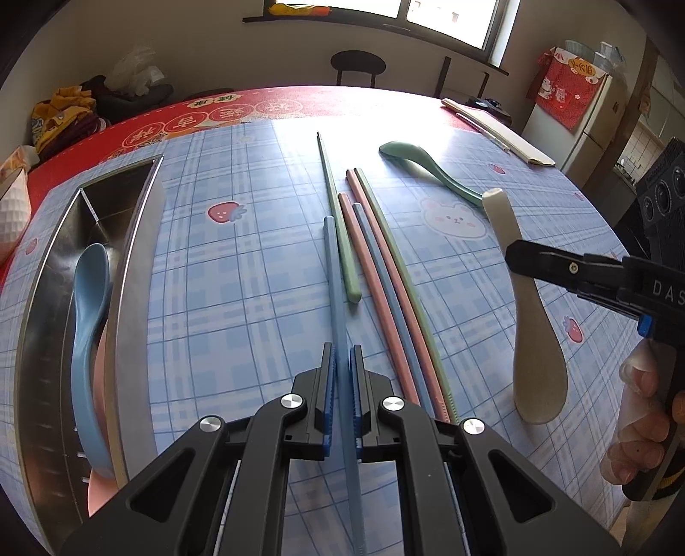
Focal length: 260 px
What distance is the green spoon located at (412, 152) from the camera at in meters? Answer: 0.241 m
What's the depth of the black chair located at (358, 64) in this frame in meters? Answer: 0.858 m
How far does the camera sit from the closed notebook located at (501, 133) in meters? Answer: 0.413 m
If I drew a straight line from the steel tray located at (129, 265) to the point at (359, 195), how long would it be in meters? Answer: 0.169 m
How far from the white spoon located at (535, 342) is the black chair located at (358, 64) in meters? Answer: 1.246 m
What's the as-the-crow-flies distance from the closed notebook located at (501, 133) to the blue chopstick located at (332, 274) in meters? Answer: 0.533 m
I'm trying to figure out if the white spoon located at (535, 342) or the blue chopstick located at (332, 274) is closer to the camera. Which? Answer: the white spoon
